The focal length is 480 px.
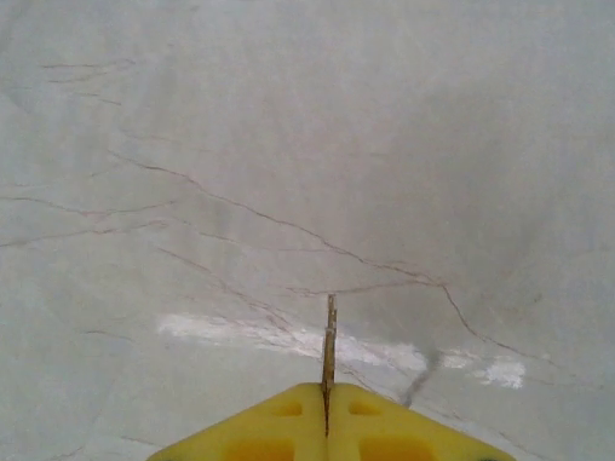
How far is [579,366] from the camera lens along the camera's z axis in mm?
120

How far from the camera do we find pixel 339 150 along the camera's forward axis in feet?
0.412

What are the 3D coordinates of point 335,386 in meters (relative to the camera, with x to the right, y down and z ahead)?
(0.005, 0.029, 0.088)

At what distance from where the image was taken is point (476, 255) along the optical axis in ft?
0.398

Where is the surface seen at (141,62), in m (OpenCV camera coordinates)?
(-0.047, -0.048, 0.135)

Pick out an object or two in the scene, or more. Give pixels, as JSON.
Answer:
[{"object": "key", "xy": [329, 345]}]

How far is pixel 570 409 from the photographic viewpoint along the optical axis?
0.122 m

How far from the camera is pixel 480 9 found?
0.362 ft

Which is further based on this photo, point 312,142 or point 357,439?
point 312,142

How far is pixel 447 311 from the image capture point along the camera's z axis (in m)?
0.126

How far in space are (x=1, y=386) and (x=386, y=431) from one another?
163 mm

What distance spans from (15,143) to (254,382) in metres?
0.107

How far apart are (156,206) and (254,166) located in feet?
0.111

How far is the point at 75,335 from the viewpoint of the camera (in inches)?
6.33

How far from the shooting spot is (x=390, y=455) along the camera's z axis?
0.237 ft

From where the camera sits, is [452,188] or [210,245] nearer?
[452,188]

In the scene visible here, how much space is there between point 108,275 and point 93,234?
0.014m

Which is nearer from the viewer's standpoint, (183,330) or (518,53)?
(518,53)
